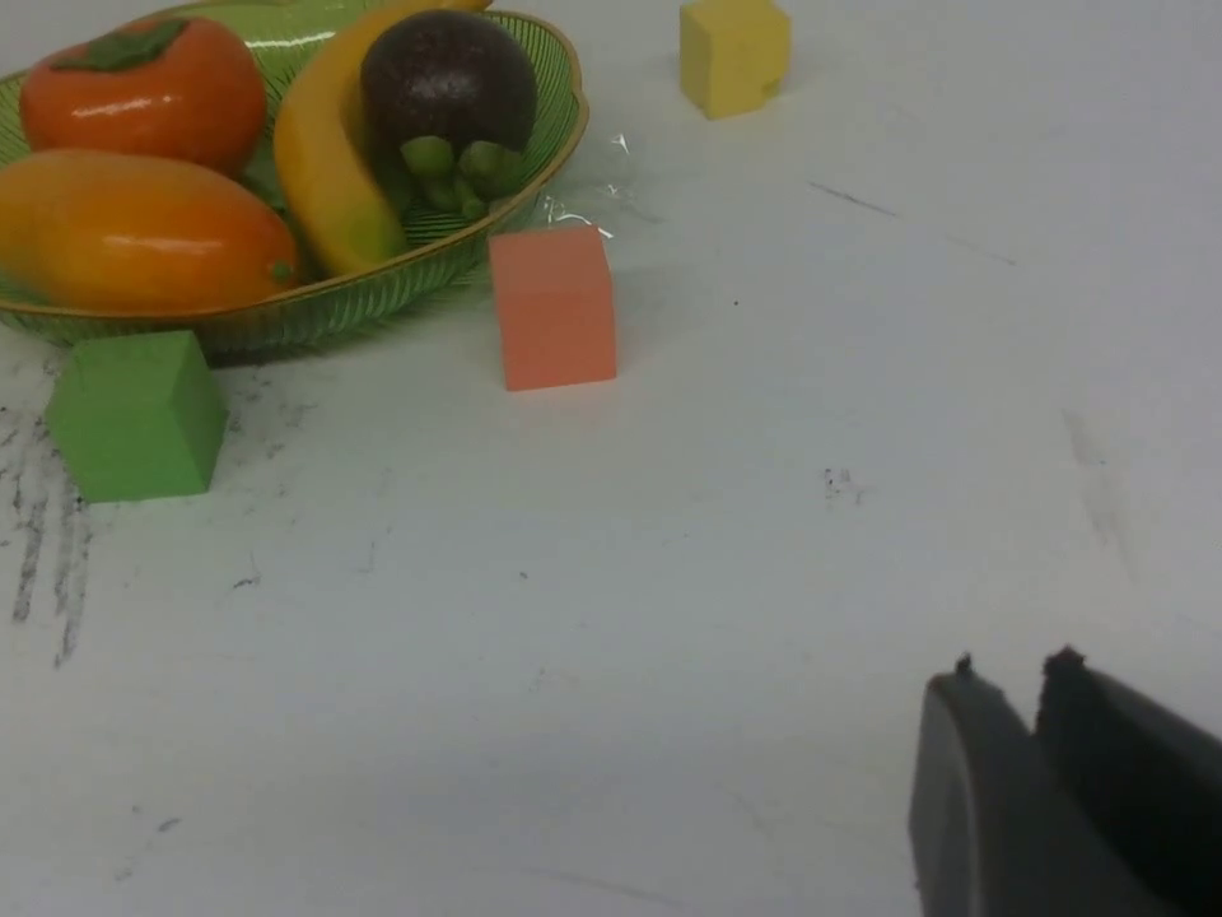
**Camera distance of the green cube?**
Roughly 31.4cm.

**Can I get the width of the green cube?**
Roughly 5.4cm.

